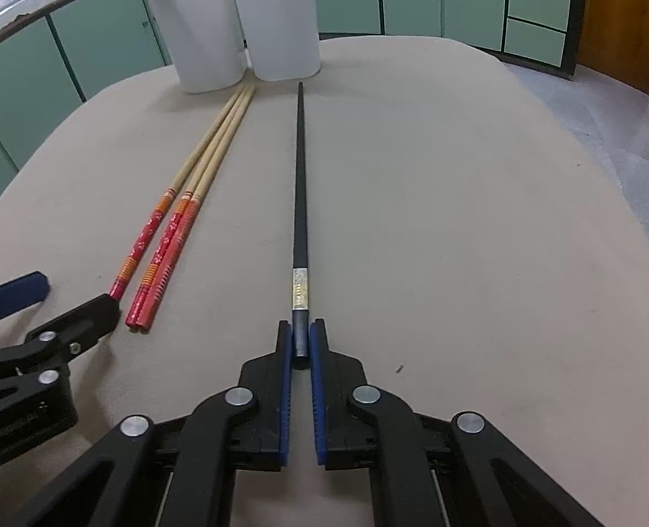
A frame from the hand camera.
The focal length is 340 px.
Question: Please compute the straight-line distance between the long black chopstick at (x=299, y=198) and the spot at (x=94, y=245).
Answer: about 13.0 cm

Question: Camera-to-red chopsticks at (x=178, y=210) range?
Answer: about 17.4 cm

